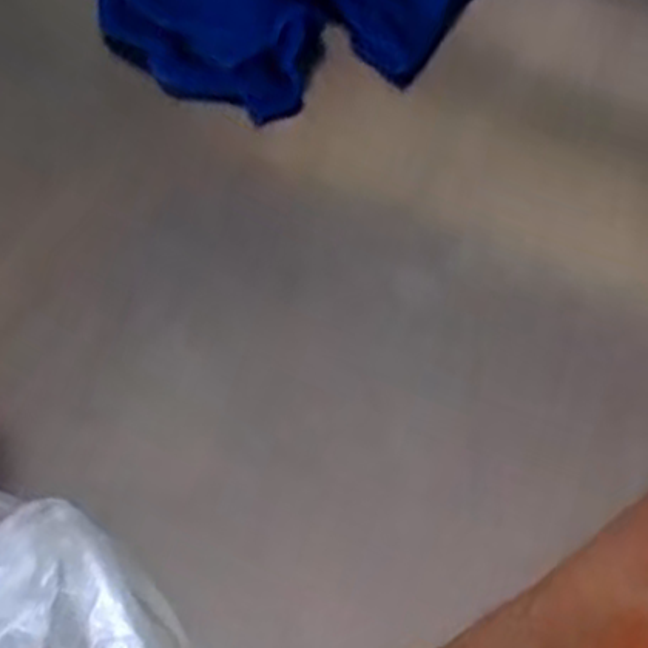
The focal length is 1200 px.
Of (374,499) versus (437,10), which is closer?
(374,499)

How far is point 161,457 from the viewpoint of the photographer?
44.7 centimetres

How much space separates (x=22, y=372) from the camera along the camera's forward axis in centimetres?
46.6

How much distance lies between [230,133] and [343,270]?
0.08m

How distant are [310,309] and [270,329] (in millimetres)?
17

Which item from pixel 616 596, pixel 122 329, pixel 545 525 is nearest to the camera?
pixel 616 596

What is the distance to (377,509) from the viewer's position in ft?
1.43

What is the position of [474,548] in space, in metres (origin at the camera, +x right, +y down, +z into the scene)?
(0.054, 0.081, 0.428)

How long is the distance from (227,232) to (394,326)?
0.256 feet

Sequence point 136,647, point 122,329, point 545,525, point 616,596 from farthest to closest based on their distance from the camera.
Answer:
1. point 122,329
2. point 545,525
3. point 136,647
4. point 616,596

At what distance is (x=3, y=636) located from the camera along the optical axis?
1.267ft

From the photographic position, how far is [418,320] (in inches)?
18.35

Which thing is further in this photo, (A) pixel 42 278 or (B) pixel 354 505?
(A) pixel 42 278

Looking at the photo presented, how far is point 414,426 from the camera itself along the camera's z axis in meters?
0.44

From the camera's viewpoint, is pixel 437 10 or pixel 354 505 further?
pixel 437 10

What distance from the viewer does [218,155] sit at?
49.9 centimetres

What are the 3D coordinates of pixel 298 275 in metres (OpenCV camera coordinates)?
(-0.010, -0.019, 0.471)

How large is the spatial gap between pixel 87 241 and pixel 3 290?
0.127ft

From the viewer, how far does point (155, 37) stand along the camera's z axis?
0.52 meters

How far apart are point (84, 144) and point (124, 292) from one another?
7.9cm

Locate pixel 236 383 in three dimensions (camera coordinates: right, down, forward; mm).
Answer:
(-33, 23, 456)

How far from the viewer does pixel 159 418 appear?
45.0 centimetres
